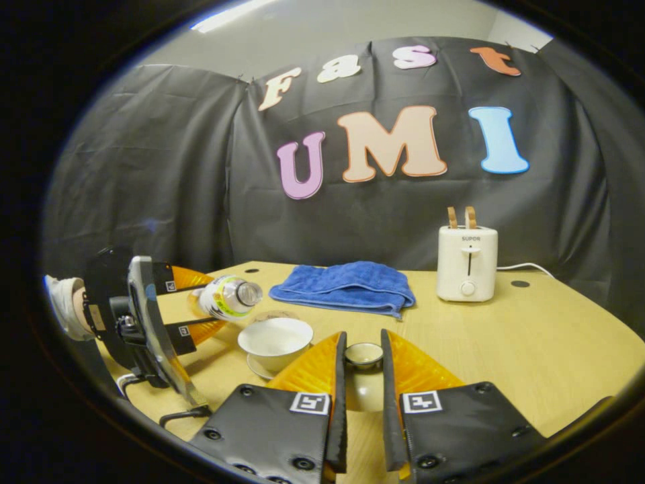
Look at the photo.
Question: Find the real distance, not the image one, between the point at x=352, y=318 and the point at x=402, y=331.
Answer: About 103 mm

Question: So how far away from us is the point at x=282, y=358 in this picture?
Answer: About 194 mm

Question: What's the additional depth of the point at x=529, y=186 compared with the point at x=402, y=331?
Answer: About 96 mm

